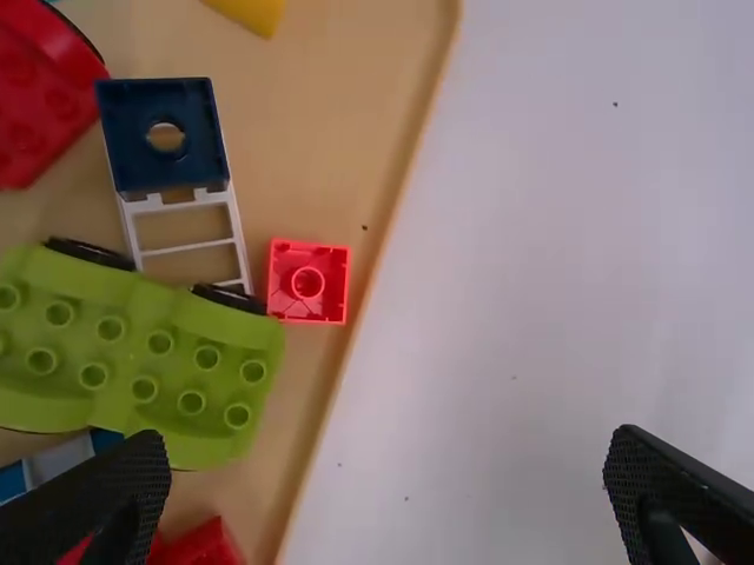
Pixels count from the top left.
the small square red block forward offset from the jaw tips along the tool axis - 3.9 in.
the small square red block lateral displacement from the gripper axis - Left by 1.3 in.
